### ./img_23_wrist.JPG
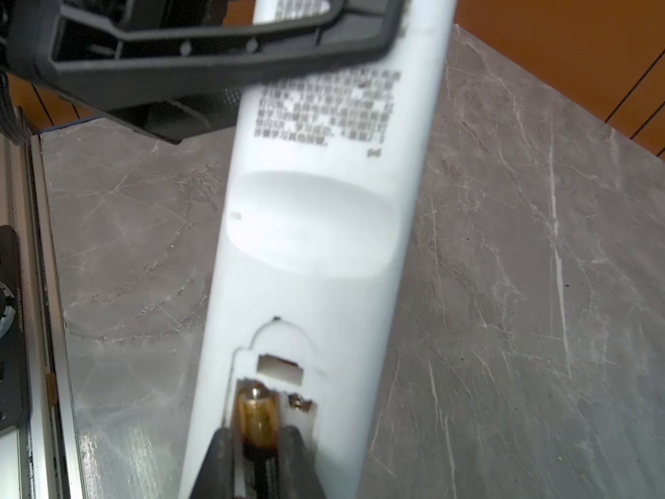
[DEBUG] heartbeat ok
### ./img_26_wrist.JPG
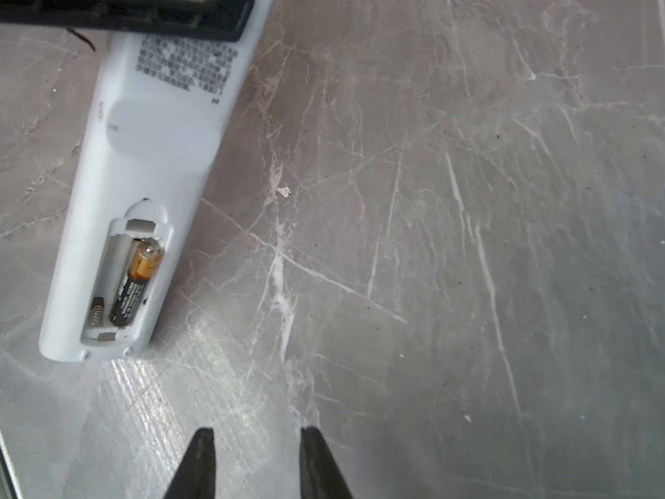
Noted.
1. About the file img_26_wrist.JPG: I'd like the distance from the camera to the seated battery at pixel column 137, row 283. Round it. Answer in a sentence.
The distance between the lens and the seated battery at pixel column 137, row 283 is 15 cm.
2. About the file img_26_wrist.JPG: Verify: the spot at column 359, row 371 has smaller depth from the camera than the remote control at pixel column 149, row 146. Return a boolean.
false
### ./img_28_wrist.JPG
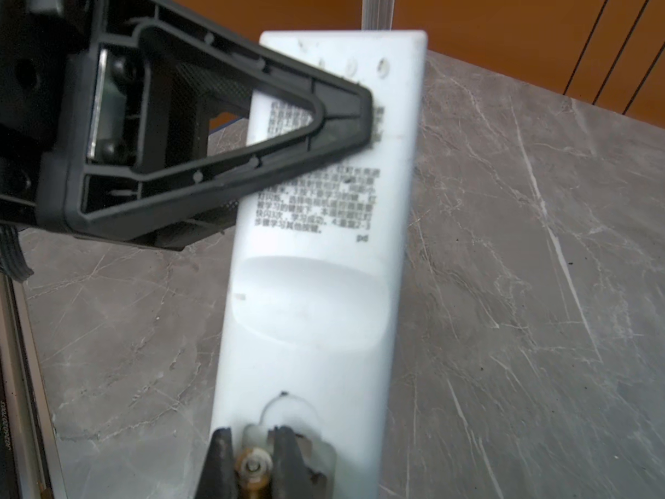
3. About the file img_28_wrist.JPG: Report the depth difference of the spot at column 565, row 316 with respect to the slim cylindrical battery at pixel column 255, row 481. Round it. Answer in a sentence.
The camera's distance to the spot at column 565, row 316 is greater than its distance to the slim cylindrical battery at pixel column 255, row 481 by 28 cm.
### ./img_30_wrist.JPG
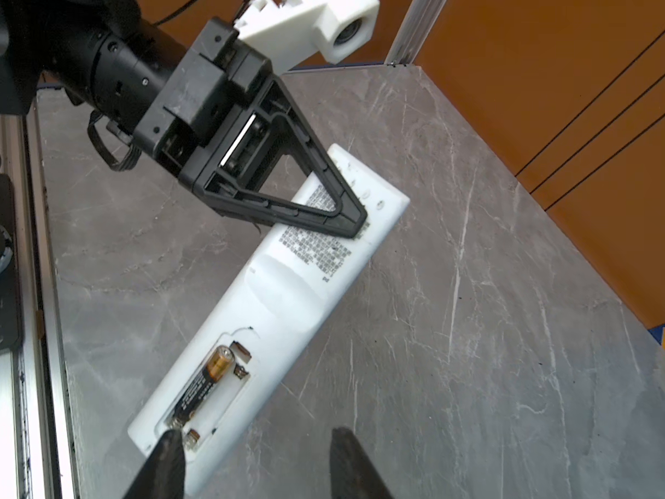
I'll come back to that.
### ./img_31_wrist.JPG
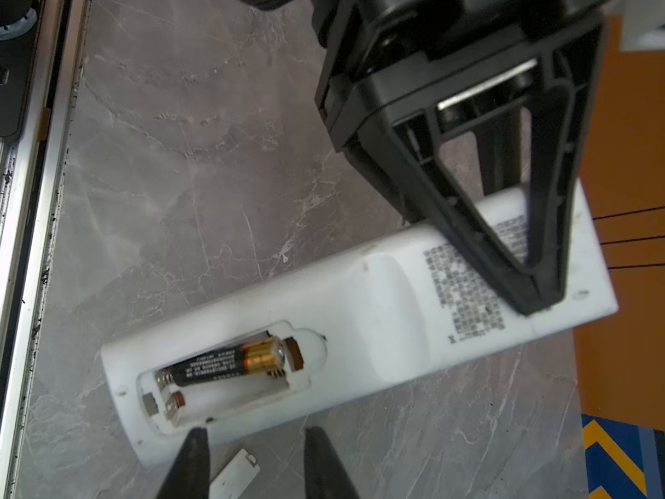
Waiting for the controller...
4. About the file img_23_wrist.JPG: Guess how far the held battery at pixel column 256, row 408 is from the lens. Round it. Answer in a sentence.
The held battery at pixel column 256, row 408 is at a depth of 9 cm.
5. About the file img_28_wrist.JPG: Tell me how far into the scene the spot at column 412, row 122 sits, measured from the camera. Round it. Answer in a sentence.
The spot at column 412, row 122 lies at roughly 10 cm from the camera.
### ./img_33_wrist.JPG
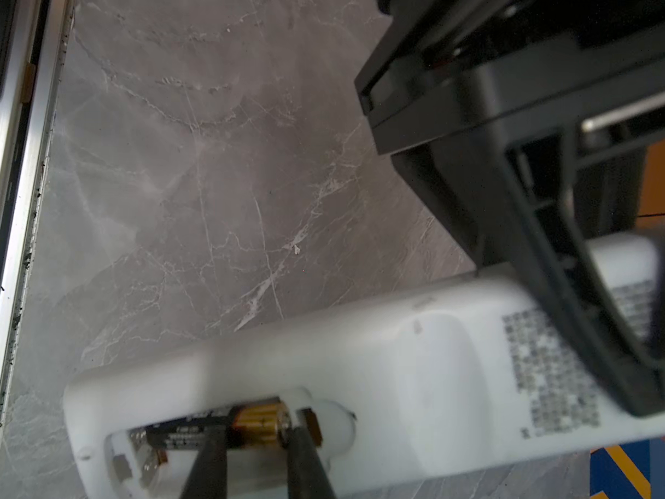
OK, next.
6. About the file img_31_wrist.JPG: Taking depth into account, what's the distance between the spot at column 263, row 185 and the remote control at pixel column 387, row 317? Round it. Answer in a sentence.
The spot at column 263, row 185 and the remote control at pixel column 387, row 317 sit about 25 cm from each other.
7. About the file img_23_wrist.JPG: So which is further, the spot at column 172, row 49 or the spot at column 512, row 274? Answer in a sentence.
Seen from the camera, of the spot at column 172, row 49 and the spot at column 512, row 274 the further one is the spot at column 512, row 274.
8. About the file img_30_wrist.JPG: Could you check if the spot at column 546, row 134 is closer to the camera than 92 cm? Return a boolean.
true
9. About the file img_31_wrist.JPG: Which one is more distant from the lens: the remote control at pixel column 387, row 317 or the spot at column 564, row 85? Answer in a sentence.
Between the remote control at pixel column 387, row 317 and the spot at column 564, row 85, the object deeper in the scene is the remote control at pixel column 387, row 317.
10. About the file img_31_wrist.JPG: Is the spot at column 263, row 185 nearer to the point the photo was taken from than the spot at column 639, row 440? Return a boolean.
true
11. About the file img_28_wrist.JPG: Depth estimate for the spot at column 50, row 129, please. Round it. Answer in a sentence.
The camera's distance to the spot at column 50, row 129 comes out to 8 cm.
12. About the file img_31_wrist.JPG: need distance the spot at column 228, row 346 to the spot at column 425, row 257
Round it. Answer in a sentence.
The 3D distance between the spot at column 228, row 346 and the spot at column 425, row 257 comes to 7 cm.
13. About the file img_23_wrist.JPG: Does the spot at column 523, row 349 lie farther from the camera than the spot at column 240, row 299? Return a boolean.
true
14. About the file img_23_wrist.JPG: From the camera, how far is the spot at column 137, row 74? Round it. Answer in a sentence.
The camera sees the spot at column 137, row 74 at a depth of 8 cm.
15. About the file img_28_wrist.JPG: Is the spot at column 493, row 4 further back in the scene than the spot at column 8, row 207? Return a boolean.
true
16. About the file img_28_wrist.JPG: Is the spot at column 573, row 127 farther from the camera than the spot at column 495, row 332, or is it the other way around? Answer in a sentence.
Of the spot at column 573, row 127 and the spot at column 495, row 332, the one sitting further away is the spot at column 573, row 127.
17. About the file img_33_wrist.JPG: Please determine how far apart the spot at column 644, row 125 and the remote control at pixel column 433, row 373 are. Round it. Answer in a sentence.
In the real scene, the spot at column 644, row 125 and the remote control at pixel column 433, row 373 are separated by 6 cm, point to point.
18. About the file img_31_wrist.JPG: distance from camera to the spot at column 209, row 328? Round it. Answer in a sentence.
The estimated depth of the spot at column 209, row 328 from the camera is 13 cm.
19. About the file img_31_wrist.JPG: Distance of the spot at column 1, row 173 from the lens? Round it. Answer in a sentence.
The camera's distance to the spot at column 1, row 173 comes out to 23 cm.
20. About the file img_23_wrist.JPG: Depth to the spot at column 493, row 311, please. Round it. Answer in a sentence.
The z-distance from the camera to the spot at column 493, row 311 is 38 cm.
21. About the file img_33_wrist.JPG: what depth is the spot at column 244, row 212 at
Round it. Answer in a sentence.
The distance between the lens and the spot at column 244, row 212 is 29 cm.
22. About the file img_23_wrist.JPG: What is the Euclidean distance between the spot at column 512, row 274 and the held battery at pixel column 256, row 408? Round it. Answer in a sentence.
Taking depth into account, the spot at column 512, row 274 and the held battery at pixel column 256, row 408 are 37 cm apart.
